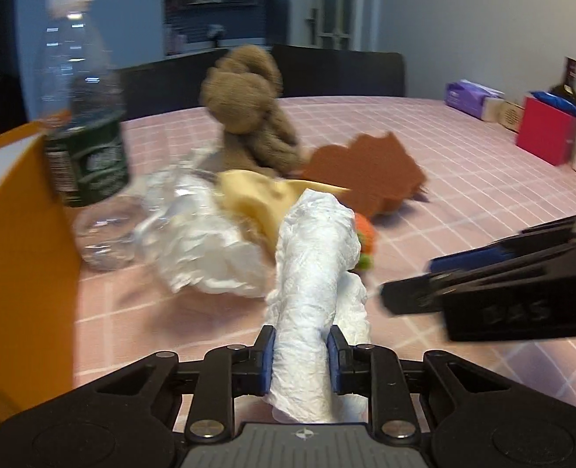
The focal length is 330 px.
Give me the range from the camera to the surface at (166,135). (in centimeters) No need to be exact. 51 centimeters.
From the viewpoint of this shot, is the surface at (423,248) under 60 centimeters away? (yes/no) Yes.
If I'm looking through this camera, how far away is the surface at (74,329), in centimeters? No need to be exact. 19 centimeters.
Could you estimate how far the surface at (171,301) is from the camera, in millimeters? 216 millimeters.
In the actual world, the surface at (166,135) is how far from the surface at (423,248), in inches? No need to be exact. 17 inches.
